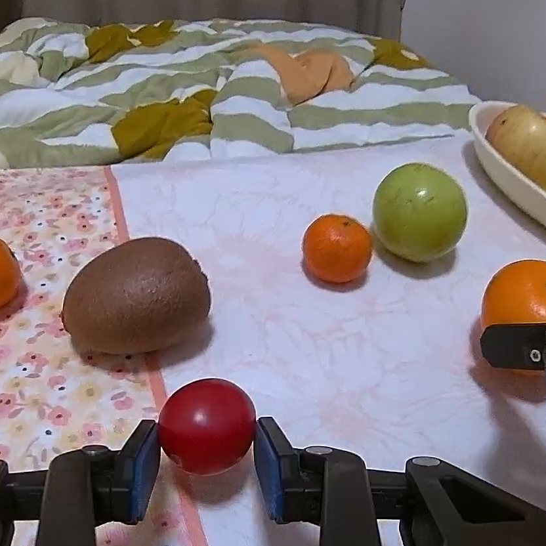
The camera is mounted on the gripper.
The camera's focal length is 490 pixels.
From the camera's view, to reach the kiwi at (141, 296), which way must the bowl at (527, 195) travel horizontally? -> left
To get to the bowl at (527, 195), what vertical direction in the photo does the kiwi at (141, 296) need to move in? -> up
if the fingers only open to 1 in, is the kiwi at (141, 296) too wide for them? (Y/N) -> Y
